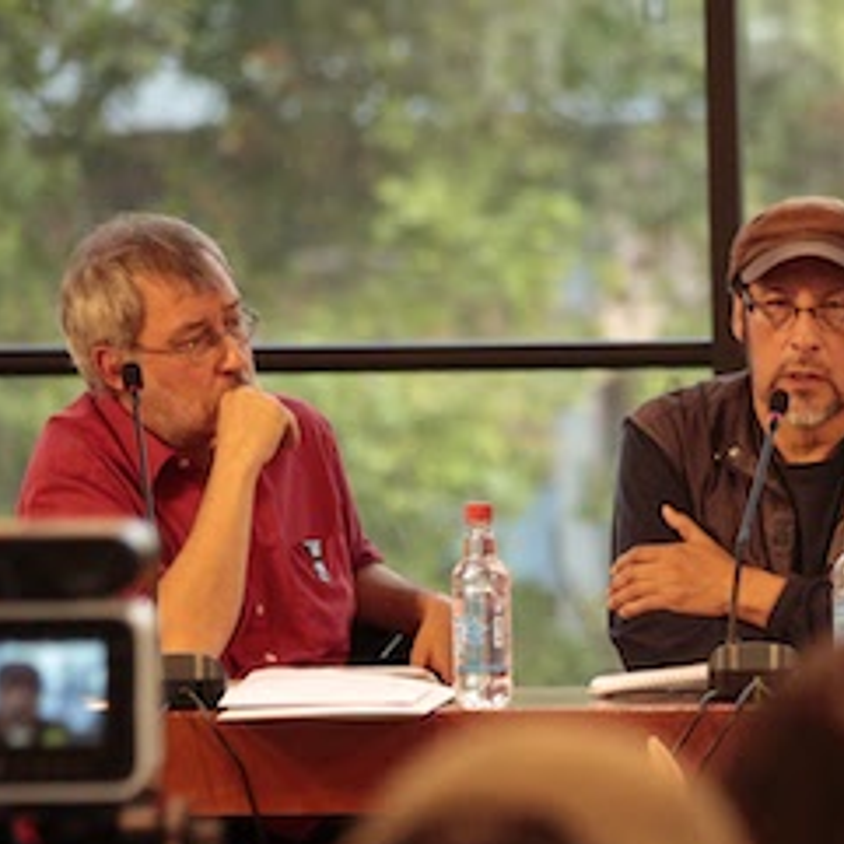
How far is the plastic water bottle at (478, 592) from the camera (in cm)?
744.5
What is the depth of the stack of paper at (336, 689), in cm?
675.6
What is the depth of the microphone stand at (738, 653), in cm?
673.1
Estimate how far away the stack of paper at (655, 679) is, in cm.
703.5
